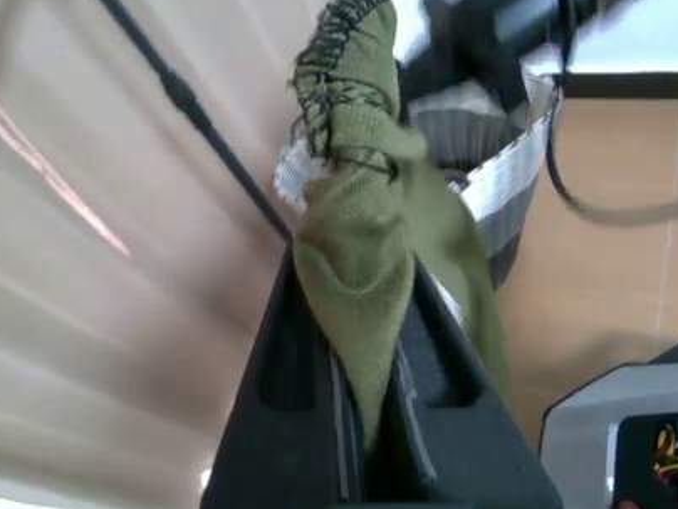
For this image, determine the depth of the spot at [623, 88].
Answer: 1.54 m
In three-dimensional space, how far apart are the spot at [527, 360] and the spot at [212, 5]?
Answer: 1.02 m
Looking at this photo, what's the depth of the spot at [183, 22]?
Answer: 1.06 m
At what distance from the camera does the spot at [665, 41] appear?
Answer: 1.45 m
